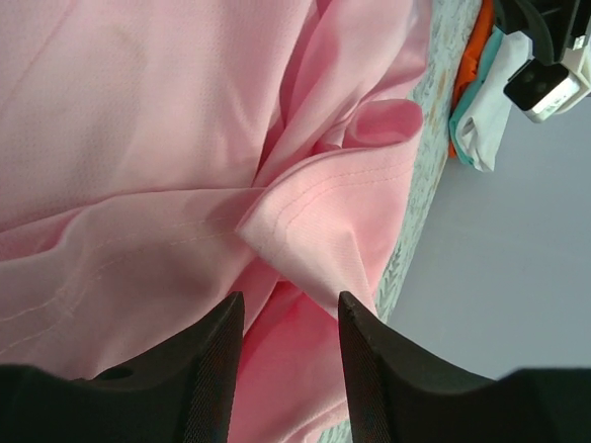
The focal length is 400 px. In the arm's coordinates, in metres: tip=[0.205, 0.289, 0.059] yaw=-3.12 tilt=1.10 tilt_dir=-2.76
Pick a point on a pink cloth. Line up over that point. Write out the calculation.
Pink cloth: pixel (176, 154)
Spot straight below the gripper: (233, 278)
Gap right in the picture ~ 0.000 m
Gap up in the picture ~ 0.049 m
Picture right, in the arm's axes = (cos(yaw), sin(yaw)) = (cos(-3.12), sin(-3.12)) = (-1.000, -0.022)
Picture up, in the arm's axes = (-sin(yaw), cos(yaw)) = (0.022, -1.000)
Move = gap right * picture right + gap up * picture up = 0.000 * (-1.000, -0.022) + 0.049 * (0.022, -1.000) = (0.001, -0.049) m
Target = tip + move = (0.205, 0.289) + (0.001, -0.049) = (0.206, 0.240) m
Distance to move = sqrt(0.001**2 + (-0.049)**2) = 0.049 m
Lined up already (within 0.02 m)? 0.049 >= 0.02, so no
